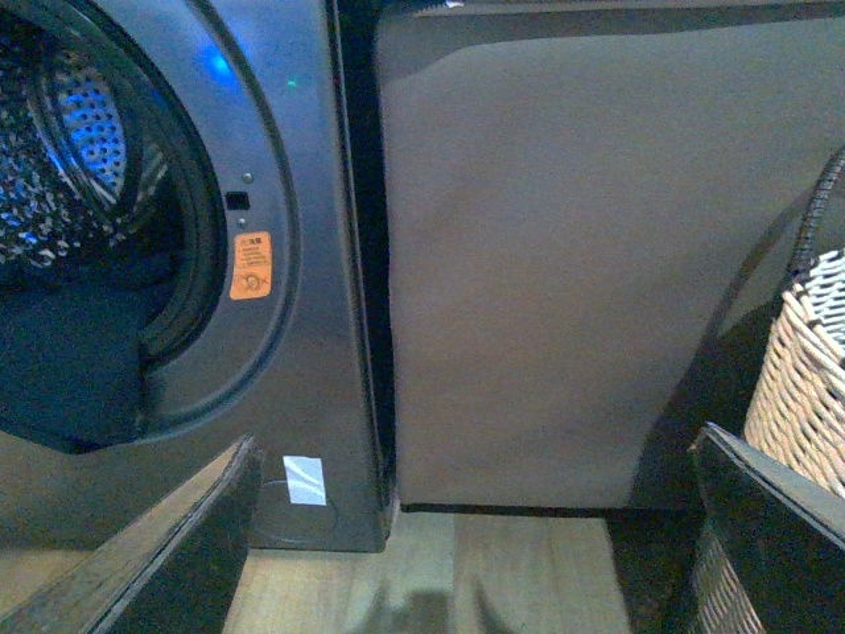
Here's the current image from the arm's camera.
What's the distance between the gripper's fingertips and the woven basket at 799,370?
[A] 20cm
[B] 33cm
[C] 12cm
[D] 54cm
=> [B] 33cm
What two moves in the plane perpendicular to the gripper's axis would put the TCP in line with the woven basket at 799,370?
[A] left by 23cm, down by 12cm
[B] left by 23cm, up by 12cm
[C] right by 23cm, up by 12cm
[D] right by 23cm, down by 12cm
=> [D] right by 23cm, down by 12cm
